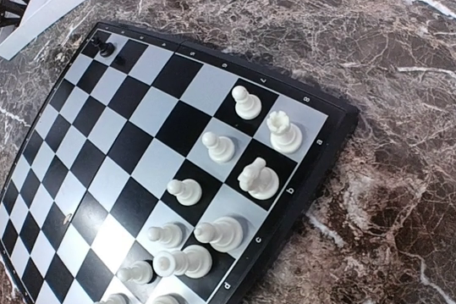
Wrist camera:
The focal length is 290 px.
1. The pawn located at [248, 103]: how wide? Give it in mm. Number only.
15
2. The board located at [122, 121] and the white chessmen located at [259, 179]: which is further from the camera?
board
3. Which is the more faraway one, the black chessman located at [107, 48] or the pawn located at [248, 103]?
black chessman
